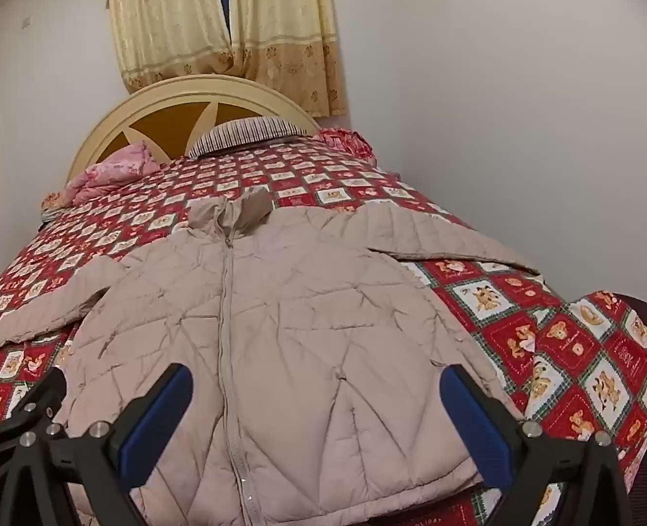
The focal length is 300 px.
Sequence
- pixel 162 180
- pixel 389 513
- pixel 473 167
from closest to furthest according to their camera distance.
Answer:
1. pixel 389 513
2. pixel 162 180
3. pixel 473 167

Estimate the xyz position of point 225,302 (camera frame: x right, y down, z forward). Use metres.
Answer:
(-0.131, 0.052, 0.378)

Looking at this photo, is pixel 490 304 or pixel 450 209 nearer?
pixel 490 304

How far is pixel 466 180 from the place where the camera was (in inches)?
61.70

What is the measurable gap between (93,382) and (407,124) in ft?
7.372

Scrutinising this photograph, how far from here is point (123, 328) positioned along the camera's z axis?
1.064 feet

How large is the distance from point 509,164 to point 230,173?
130.9 cm

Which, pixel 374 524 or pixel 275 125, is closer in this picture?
pixel 374 524

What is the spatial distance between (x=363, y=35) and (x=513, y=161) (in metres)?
1.379

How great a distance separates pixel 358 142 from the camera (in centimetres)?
174.0

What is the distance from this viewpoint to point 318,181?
890mm

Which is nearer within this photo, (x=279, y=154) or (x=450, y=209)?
(x=279, y=154)

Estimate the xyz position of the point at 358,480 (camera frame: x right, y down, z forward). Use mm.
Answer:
(28, 160, 175)

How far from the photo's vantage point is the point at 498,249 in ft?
1.629

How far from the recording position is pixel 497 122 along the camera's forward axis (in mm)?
1175

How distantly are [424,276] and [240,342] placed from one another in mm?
281

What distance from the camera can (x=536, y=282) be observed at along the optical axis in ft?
1.349

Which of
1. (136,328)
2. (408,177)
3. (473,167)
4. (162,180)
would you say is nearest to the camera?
(136,328)

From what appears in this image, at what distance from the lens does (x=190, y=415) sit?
217 millimetres

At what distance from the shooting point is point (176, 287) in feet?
1.347

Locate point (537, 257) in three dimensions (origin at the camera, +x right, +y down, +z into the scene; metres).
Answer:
(1.054, -0.041, 1.177)

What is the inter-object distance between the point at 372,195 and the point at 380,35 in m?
1.772

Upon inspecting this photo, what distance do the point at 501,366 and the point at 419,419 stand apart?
0.138 m
